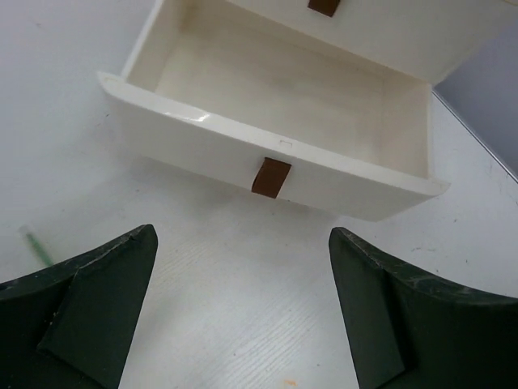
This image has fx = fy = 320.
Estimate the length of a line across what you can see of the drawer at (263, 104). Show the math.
Actual size: about 24.0 cm
Edge pixels: (129, 59), (431, 162)
Size in pixels = sqrt((431 - 129)^2 + (162 - 59)^2) = 319 px
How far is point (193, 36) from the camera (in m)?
0.30
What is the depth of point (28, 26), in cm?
37.0
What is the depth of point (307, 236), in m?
0.36
